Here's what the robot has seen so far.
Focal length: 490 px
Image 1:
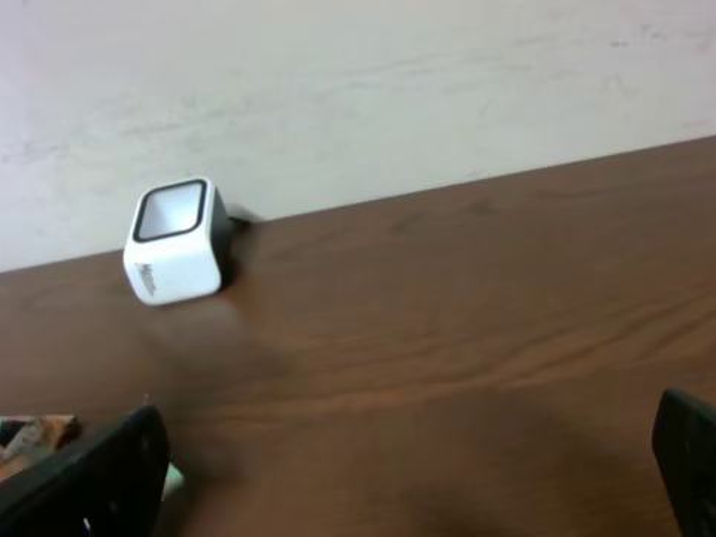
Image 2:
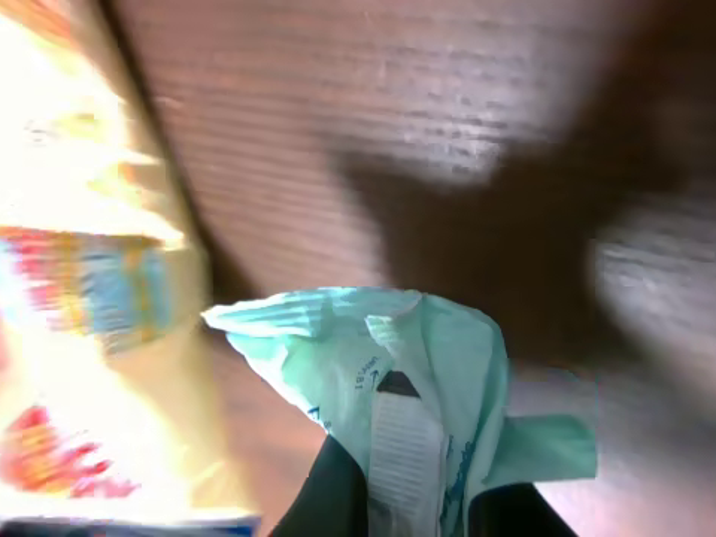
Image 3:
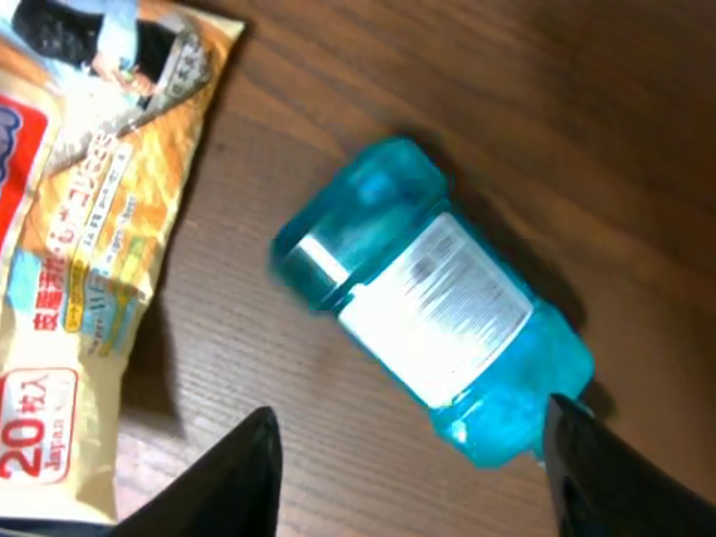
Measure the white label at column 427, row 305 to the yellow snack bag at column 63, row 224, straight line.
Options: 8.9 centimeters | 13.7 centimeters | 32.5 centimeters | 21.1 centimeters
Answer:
13.7 centimeters
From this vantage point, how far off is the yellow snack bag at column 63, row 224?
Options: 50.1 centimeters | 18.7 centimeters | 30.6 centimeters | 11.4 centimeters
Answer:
18.7 centimeters
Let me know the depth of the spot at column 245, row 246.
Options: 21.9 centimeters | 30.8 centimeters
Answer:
21.9 centimeters
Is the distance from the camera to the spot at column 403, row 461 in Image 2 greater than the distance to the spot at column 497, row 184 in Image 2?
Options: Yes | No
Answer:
No
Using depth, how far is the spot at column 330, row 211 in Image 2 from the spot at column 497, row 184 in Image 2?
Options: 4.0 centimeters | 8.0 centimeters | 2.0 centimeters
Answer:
4.0 centimeters
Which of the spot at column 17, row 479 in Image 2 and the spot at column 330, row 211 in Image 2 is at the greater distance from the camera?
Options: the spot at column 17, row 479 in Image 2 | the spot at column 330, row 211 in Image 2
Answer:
the spot at column 17, row 479 in Image 2
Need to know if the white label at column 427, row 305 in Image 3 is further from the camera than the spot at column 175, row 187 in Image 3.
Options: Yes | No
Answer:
No
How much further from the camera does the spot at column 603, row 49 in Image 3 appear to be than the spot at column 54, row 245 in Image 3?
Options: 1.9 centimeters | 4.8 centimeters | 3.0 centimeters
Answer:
3.0 centimeters
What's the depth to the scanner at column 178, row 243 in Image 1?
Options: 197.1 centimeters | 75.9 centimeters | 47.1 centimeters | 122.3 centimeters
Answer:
47.1 centimeters
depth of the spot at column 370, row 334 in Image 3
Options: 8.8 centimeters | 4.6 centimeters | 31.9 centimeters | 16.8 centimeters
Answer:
16.8 centimeters
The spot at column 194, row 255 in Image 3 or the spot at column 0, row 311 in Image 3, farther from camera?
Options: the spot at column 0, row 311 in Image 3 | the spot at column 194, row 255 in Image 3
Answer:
the spot at column 194, row 255 in Image 3
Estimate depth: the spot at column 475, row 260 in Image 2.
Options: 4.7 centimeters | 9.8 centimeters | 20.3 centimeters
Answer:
9.8 centimeters
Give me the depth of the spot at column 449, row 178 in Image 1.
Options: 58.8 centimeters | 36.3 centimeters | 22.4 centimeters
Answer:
58.8 centimeters
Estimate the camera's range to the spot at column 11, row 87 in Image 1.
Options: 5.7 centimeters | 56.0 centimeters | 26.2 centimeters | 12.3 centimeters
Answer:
56.0 centimeters
